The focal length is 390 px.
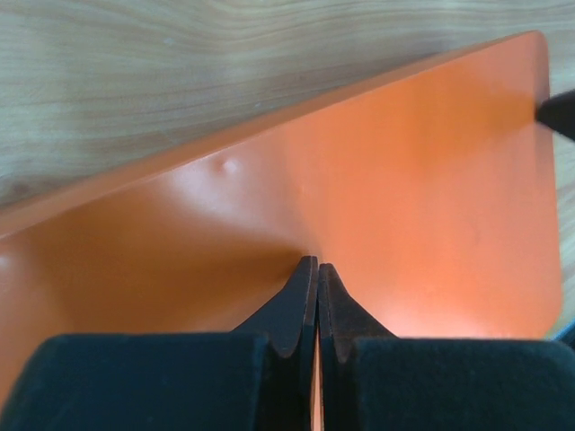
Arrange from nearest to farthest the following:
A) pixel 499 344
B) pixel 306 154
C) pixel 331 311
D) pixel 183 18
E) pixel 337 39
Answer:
1. pixel 499 344
2. pixel 331 311
3. pixel 306 154
4. pixel 183 18
5. pixel 337 39

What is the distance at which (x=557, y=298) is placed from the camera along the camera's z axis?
0.251 m

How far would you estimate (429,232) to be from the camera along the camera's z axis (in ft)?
0.586

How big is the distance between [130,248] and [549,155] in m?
0.235

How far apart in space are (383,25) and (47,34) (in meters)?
0.173

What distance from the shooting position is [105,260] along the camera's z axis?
11.5cm

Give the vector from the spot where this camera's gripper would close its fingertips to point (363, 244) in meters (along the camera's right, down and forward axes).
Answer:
(0.021, -0.008, 0.011)

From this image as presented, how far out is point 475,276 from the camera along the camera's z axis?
0.659 feet

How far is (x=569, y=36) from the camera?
332mm

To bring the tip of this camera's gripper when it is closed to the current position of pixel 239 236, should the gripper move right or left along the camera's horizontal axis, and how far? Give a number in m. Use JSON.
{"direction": "left", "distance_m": 0.027}

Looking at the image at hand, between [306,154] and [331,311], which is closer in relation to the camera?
[331,311]

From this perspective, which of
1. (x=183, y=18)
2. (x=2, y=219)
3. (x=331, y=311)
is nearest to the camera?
(x=331, y=311)

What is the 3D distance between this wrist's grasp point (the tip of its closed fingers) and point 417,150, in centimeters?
7.1

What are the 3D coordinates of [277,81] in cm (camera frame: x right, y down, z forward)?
(-0.5, -6.9, 20.2)

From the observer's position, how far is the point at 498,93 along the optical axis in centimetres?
19.1

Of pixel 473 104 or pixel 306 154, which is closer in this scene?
pixel 306 154

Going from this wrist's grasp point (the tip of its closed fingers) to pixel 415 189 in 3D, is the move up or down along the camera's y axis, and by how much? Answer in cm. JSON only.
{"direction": "up", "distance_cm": 3.2}

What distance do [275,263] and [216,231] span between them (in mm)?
25

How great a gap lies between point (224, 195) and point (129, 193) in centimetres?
2.8

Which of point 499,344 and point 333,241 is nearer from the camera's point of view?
point 499,344

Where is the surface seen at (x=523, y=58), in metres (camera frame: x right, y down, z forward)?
(0.126, -0.084, 0.198)

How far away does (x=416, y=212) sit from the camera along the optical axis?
0.173m

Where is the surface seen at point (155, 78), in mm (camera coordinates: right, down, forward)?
(-57, -60, 175)

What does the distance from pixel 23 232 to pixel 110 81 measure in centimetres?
8.6

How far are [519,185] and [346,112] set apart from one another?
5.07 inches

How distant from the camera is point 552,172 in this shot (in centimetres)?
22.7

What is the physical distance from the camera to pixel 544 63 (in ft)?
0.683
